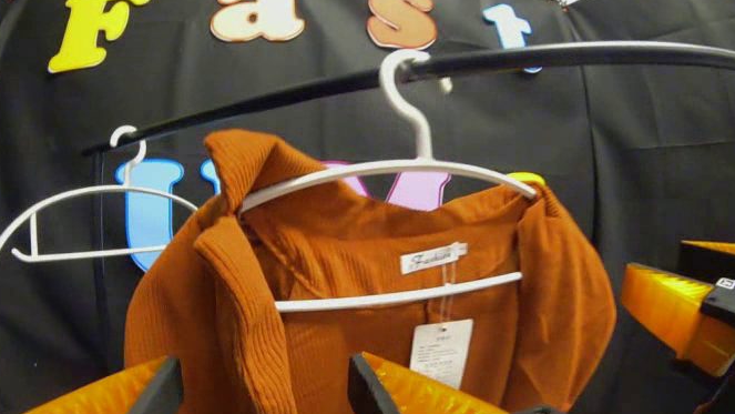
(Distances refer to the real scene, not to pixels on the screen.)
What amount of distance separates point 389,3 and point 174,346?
0.992 metres

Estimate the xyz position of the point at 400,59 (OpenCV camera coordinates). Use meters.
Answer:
(0.031, -0.123, 0.245)

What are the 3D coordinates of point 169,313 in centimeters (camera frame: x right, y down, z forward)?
(-11.2, 7.4, 17.5)

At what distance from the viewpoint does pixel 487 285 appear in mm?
271

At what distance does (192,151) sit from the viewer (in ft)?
2.289

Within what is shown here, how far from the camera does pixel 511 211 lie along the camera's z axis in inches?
11.74

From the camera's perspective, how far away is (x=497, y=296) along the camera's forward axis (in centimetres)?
27.7

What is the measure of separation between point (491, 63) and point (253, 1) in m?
0.802

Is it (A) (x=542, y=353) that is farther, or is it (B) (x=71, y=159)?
(B) (x=71, y=159)

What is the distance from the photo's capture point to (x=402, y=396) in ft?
0.365

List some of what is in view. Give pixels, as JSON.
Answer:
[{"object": "rust-orange ribbed shirt", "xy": [267, 345]}, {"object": "white hanger", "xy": [425, 139]}, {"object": "paper tag", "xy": [441, 351]}, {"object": "black rail", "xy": [555, 59]}]

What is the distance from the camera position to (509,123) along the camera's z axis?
898 millimetres

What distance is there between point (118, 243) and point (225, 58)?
0.565 m

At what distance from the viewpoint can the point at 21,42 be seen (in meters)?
0.521

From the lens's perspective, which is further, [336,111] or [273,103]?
[336,111]

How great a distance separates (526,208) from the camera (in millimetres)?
297

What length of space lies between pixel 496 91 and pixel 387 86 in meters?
0.787

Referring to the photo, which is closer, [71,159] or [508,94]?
[71,159]
